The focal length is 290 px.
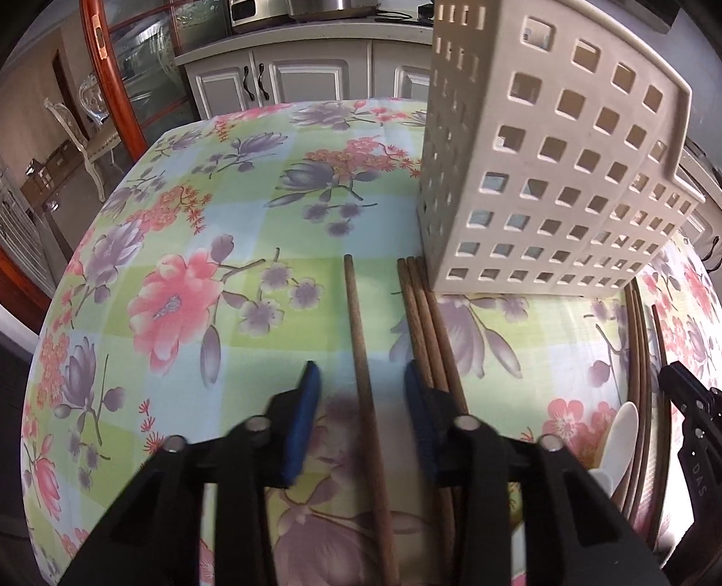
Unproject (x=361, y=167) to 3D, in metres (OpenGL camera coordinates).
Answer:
(0.001, 0.103, -0.220)

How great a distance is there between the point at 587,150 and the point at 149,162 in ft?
1.380

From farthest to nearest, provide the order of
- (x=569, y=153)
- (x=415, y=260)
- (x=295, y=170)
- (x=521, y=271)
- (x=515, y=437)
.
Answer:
(x=295, y=170)
(x=415, y=260)
(x=521, y=271)
(x=515, y=437)
(x=569, y=153)

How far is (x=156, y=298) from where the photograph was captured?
0.510 ft

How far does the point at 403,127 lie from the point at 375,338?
233mm

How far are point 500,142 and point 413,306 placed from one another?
3.62 inches

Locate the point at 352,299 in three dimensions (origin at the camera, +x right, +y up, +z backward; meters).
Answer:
(-0.005, -0.003, -0.151)

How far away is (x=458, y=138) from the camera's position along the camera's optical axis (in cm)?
8.7

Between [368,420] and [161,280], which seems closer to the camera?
[368,420]

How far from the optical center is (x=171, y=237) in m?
0.186

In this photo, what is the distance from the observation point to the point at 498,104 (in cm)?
6.1

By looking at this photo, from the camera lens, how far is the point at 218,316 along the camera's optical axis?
5.84 inches

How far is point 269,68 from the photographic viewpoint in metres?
0.614

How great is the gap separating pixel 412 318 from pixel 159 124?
1374 mm

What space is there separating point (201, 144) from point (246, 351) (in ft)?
0.906

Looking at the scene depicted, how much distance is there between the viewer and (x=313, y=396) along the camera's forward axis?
0.336ft

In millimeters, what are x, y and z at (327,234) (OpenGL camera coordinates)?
(-21, 37, -179)

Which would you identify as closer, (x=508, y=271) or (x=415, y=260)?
(x=508, y=271)

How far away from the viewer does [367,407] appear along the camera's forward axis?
0.394 feet

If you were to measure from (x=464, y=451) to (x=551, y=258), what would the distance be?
0.105 meters

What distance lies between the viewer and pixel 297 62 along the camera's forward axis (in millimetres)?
576

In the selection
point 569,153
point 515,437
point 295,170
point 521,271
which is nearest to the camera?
point 569,153

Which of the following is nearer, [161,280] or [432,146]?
[432,146]
